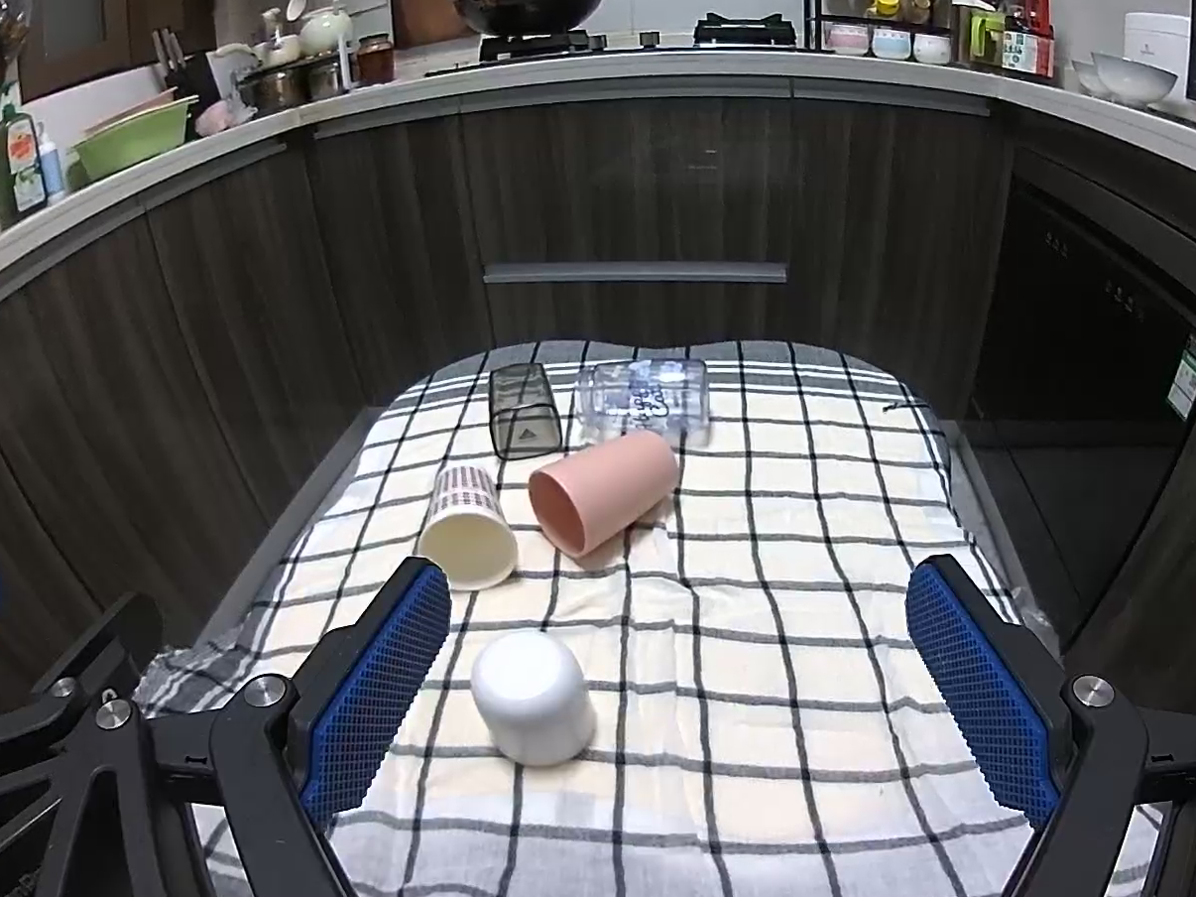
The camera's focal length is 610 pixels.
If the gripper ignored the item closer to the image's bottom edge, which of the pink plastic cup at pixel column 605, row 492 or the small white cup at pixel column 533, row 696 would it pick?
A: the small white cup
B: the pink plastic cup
B
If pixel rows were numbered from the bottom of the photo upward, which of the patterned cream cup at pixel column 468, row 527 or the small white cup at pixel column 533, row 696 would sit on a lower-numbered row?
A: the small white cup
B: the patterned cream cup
A
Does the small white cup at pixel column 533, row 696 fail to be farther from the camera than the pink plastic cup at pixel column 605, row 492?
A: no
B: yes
B
